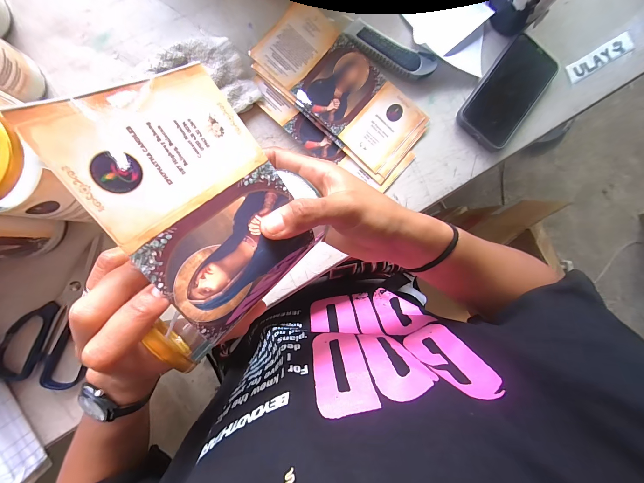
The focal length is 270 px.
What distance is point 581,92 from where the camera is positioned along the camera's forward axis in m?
0.386

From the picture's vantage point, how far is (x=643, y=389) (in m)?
0.204

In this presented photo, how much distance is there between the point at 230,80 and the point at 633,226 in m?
1.945

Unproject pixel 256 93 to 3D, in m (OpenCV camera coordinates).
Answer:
(-0.078, -0.176, 0.324)

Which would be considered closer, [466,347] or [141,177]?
[141,177]

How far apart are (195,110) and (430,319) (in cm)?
30.7

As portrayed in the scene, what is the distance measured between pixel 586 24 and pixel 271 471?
2.094 feet

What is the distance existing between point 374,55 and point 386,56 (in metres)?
0.015

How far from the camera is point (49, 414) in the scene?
302mm

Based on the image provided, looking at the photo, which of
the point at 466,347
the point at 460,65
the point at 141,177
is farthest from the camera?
the point at 460,65

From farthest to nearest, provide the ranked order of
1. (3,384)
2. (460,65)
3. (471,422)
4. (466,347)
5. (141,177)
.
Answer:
(460,65)
(3,384)
(466,347)
(471,422)
(141,177)

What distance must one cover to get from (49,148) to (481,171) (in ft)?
1.375

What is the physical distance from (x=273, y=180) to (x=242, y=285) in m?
0.071

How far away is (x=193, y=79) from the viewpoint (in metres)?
0.156

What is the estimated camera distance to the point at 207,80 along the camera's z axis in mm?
160

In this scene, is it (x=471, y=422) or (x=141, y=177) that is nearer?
(x=141, y=177)

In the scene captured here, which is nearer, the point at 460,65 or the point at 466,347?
the point at 466,347

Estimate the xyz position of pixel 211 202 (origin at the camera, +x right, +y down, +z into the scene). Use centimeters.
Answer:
(-6.5, -2.3, 16.0)

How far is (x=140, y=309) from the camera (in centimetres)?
13.2

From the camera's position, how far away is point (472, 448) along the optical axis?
156 millimetres

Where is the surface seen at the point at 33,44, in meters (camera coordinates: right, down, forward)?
(-0.316, -0.216, 0.300)

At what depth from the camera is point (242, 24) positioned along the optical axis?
0.331 metres

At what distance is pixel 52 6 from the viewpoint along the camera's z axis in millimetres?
300
